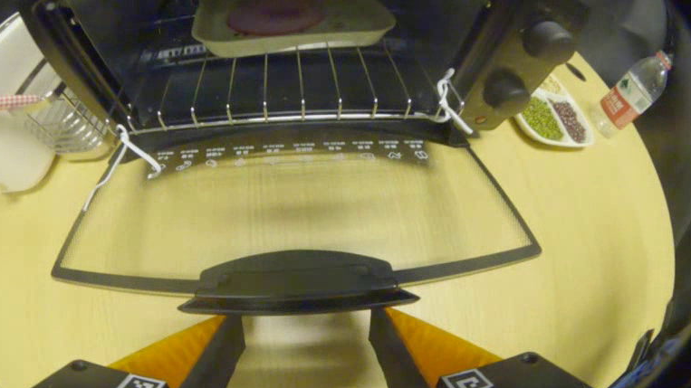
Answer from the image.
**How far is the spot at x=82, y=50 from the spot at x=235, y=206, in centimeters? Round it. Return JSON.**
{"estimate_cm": 17}

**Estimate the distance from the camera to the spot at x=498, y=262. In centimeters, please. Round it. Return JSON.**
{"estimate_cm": 21}

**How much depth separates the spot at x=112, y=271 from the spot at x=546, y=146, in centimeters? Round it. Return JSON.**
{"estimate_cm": 12}

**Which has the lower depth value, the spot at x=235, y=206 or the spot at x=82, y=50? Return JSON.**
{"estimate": "spot at x=82, y=50"}

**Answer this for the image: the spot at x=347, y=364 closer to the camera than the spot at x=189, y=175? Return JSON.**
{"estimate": true}

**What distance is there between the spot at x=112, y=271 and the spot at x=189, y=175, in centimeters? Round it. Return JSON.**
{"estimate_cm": 11}

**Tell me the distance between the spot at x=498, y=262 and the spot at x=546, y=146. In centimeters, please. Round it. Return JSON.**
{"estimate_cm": 19}

